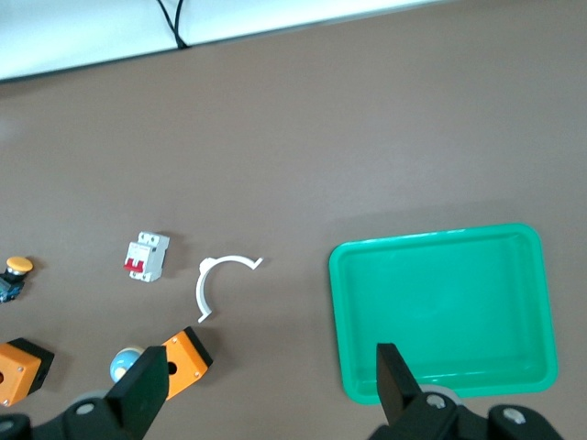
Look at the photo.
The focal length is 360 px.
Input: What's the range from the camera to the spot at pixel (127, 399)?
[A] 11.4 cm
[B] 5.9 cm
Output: [A]
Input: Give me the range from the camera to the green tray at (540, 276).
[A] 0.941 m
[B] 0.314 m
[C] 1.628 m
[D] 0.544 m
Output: [D]
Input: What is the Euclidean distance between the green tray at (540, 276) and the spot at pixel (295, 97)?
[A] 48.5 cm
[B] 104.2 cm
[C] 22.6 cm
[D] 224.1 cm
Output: [A]
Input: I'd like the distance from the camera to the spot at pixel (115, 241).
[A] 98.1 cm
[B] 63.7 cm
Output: [B]
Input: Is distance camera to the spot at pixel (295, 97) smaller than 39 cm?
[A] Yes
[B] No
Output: [B]
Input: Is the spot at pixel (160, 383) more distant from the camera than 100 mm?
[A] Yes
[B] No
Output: [A]
